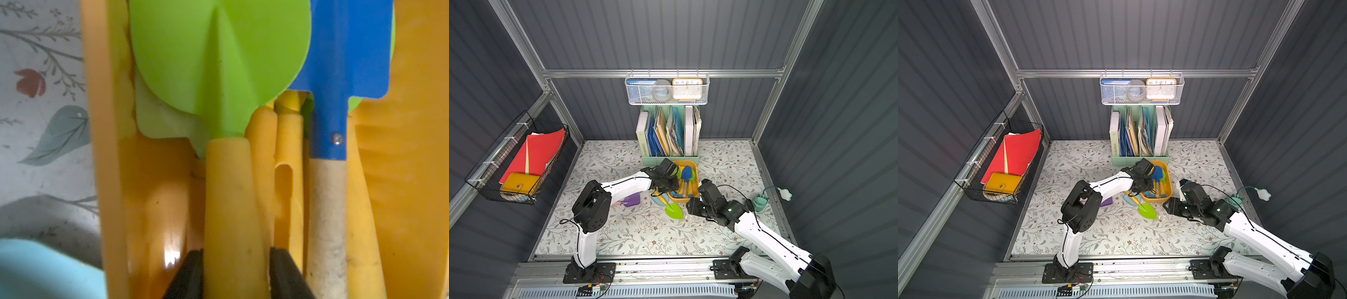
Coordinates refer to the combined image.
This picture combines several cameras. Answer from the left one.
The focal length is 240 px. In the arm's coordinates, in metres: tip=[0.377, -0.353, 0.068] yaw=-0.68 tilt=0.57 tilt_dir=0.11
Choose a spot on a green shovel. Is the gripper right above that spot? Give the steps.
Green shovel: at (218, 21)
Spot straight below the gripper: (234, 261)
Gap right in the picture ~ -0.004 m
Gap up in the picture ~ 0.086 m
Picture right, in the arm's axes = (cos(yaw), sin(yaw)) = (cos(-0.68), sin(-0.68)) = (0.778, -0.629)
Picture up, in the arm's axes = (-sin(yaw), cos(yaw)) = (0.629, 0.778)
Move = gap right * picture right + gap up * picture up = -0.004 * (0.778, -0.629) + 0.086 * (0.629, 0.778) = (0.051, 0.069) m
Goal = tip + move = (0.377, -0.353) + (0.051, 0.069) = (0.428, -0.284) m
Length of the move = sqrt(0.051**2 + 0.069**2) = 0.086 m
Lined up (within 0.02 m)? 0.086 >= 0.02, so no
